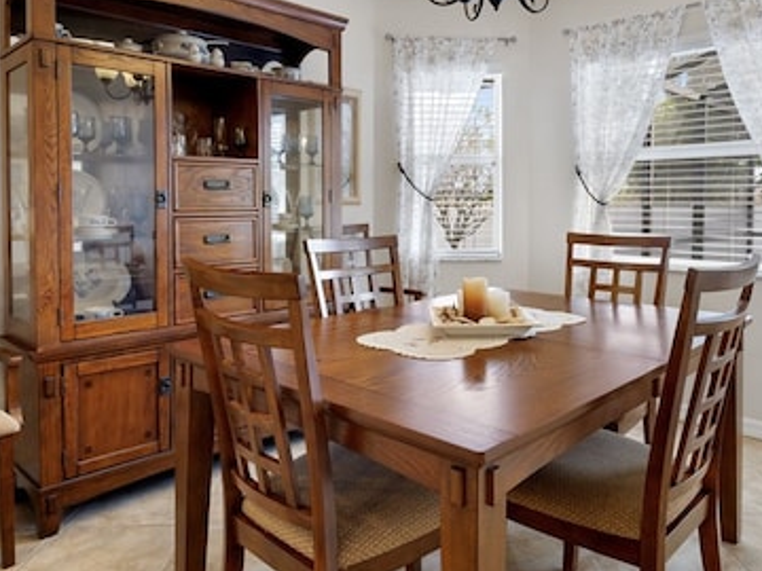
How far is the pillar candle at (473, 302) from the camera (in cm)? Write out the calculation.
Opposite edges: (474, 277), (472, 321)
True size ≈ 13.8 cm
Size in the image = √((474 - 472)² + (321 - 277)²) = 44 px
Focal length ≈ 590 px
Distance from the camera = focal length × true size / size in the image = 590 × 13.8 / 44 = 185.0 cm
